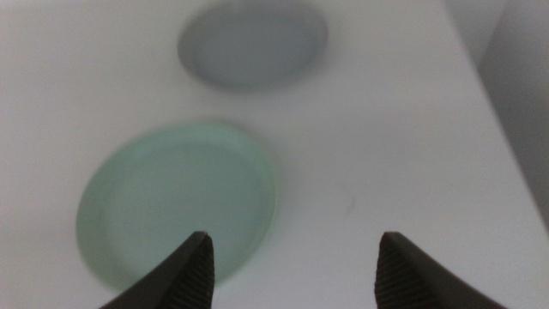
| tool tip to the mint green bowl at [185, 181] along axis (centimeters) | 25.2 |
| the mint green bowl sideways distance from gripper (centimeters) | 9.4 left |
